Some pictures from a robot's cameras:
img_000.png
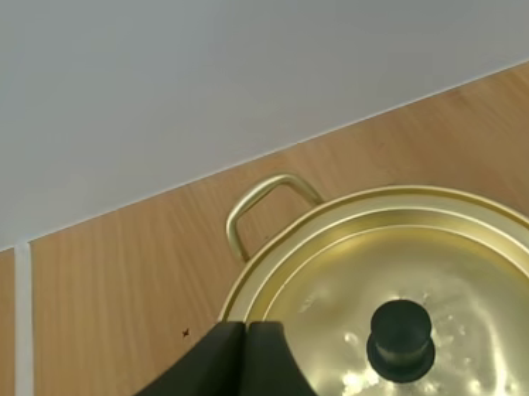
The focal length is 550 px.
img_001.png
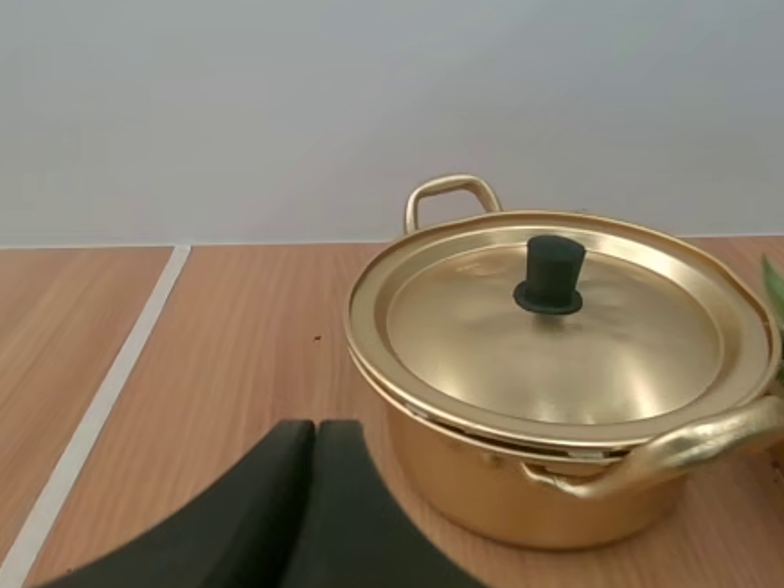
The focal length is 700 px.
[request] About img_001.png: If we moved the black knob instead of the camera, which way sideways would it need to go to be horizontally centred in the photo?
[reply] left
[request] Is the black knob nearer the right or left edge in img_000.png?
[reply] right
